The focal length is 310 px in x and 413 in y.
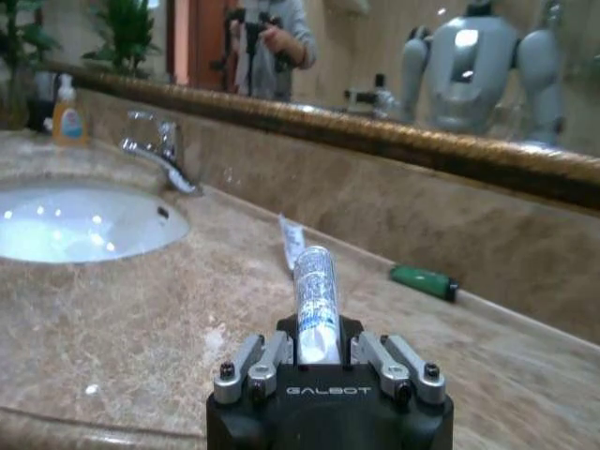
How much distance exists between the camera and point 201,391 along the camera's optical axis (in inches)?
10.37

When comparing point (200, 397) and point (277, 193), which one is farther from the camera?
point (277, 193)

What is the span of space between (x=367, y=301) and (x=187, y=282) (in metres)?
0.247

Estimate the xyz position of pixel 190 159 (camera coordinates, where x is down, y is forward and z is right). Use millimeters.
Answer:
(-142, 796, -292)

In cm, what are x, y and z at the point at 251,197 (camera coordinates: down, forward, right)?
(-6.0, 70.0, -11.6)

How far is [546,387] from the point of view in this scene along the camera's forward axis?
12.60 inches

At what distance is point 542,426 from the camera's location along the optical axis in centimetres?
27.7

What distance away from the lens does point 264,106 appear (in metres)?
0.634

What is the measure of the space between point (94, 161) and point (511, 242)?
37.99 inches

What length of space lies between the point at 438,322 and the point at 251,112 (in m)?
0.476

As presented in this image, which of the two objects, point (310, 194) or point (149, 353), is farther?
point (310, 194)

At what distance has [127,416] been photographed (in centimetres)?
22.9

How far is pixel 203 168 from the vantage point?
30.47 inches

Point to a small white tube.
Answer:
[315,303]

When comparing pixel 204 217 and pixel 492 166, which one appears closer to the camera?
pixel 492 166

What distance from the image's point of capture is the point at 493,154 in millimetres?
415

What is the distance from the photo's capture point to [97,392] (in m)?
0.243

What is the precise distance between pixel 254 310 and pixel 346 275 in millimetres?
167
